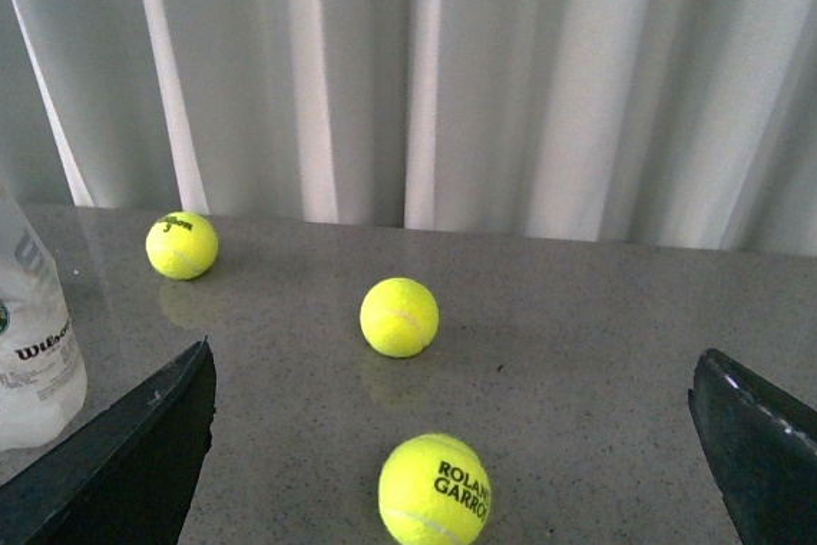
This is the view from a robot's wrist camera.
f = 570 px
Question: From the fingertips, how far forward (along the gripper axis) is the ball located at column 433, row 485?
Answer: The axial distance from the jaws to the ball located at column 433, row 485 is 12.5 centimeters.

Question: how much up/down does the arm need to go, in the gripper frame, to face the ball located at column 433, row 485 straight on
Answer: Measured in the wrist cam image, the ball located at column 433, row 485's vertical distance from the end effector's aim line is 20.6 centimeters down.

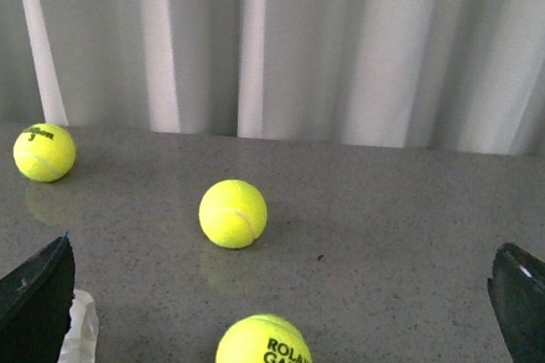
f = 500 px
Question: From the fingertips, how far forward (along the gripper axis) is the ball located at column 264, row 361?
Answer: The axial distance from the jaws to the ball located at column 264, row 361 is 12.5 centimeters.

Question: how much up/down does the arm need to go, in the gripper frame, to face the ball located at column 264, row 361 straight on
Answer: Measured in the wrist cam image, the ball located at column 264, row 361's vertical distance from the end effector's aim line is 20.6 centimeters down.

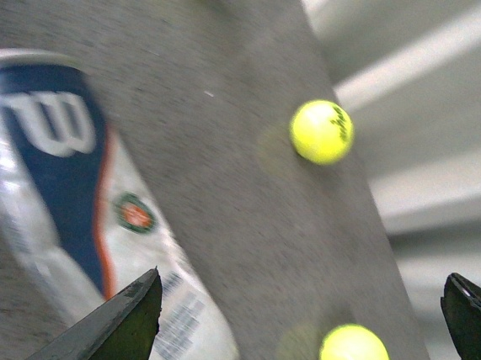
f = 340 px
Question: From the fingertips, how far forward (along the gripper axis) is the ball located at column 355, row 359?
Answer: The axial distance from the jaws to the ball located at column 355, row 359 is 11.9 centimeters.

Question: how much up/down does the arm need to go, in the gripper frame, to face the ball located at column 355, row 359 straight on
Answer: Measured in the wrist cam image, the ball located at column 355, row 359's vertical distance from the end effector's aim line is 20.6 centimeters down.

